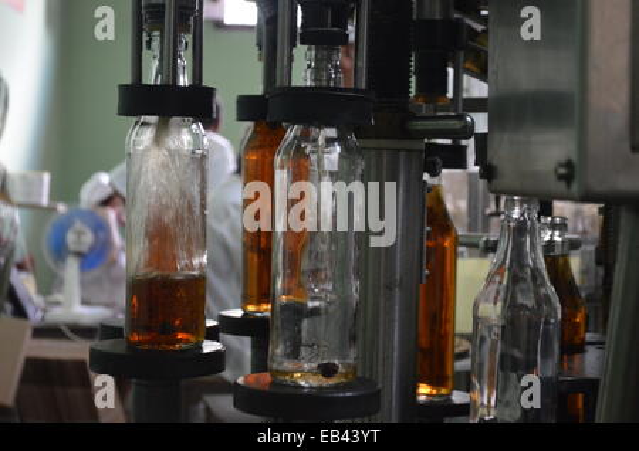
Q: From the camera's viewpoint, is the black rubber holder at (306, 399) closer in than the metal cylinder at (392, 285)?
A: Yes
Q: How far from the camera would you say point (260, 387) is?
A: 4.3 ft
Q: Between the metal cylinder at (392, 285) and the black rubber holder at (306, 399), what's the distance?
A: 1.0 ft
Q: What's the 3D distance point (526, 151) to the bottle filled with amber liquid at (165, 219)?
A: 1.1 ft
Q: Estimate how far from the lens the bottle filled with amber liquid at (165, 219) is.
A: 4.7 ft
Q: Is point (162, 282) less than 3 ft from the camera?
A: No
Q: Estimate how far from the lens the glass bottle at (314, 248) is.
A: 4.5 ft
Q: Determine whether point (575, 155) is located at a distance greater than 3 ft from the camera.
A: Yes
